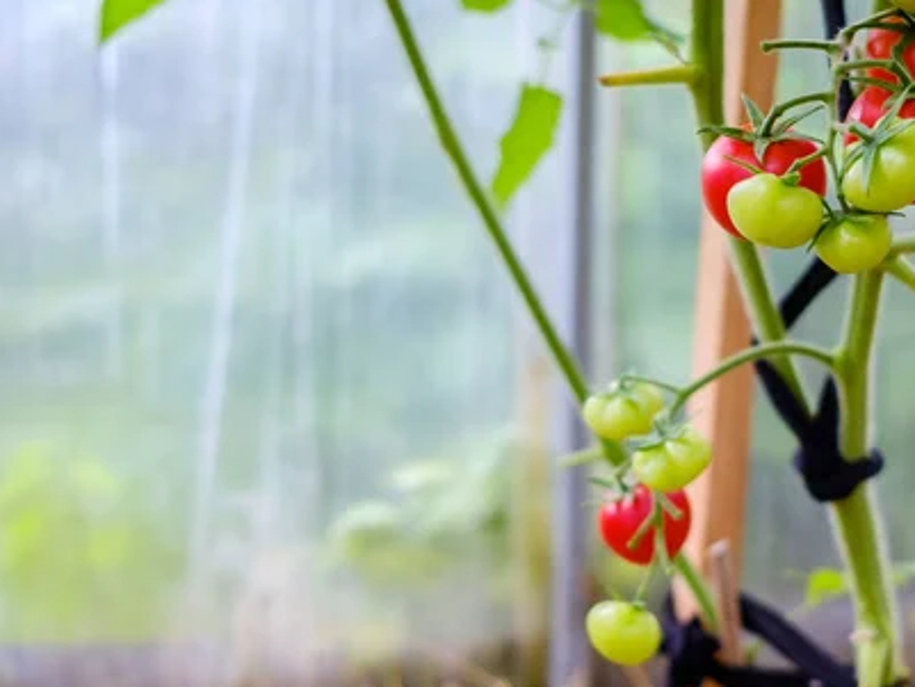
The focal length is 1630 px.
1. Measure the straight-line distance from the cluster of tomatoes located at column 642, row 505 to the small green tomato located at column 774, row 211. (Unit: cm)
around 14.1 centimeters
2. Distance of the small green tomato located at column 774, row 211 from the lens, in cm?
around 37.8 centimeters
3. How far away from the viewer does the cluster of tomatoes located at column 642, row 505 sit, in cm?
around 49.0 centimeters
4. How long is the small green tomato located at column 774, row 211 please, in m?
around 0.022 meters
